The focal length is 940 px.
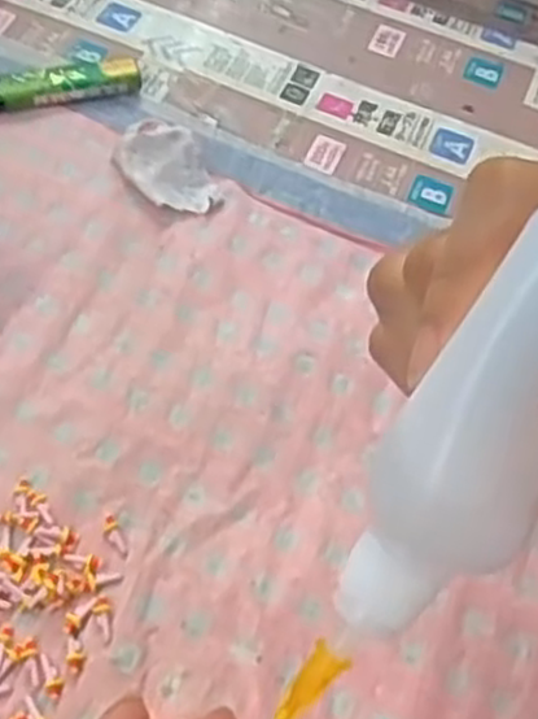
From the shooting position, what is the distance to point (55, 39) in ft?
1.60

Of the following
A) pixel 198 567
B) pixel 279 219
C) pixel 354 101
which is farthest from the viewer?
pixel 354 101

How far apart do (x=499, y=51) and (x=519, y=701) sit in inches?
13.47

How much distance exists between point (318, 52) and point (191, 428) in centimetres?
23.8

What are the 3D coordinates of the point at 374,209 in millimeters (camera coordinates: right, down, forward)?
(50, -72, 451)

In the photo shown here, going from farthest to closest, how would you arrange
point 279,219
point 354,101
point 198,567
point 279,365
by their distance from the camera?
point 354,101
point 279,219
point 279,365
point 198,567

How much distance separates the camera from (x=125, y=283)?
41.4 centimetres

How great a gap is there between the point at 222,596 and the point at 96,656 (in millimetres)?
48

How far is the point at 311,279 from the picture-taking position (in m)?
0.42

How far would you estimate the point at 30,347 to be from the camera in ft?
1.28

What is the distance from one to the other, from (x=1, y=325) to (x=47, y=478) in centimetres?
7.2

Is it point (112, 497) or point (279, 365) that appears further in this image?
point (279, 365)

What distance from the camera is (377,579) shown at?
172mm

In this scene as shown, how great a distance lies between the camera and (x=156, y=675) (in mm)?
334

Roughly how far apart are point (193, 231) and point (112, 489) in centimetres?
13.1

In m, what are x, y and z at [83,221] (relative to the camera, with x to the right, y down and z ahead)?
(-0.085, -0.063, 0.424)

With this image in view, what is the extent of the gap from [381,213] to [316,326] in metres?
0.08

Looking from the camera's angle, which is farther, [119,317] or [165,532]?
[119,317]

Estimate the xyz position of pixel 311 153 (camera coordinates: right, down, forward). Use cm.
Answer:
(2.1, -10.3, 46.7)

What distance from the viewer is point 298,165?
46.0 cm

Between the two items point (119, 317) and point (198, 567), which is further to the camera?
point (119, 317)

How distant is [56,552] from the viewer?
0.35 meters

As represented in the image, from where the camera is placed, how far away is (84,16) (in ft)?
1.64
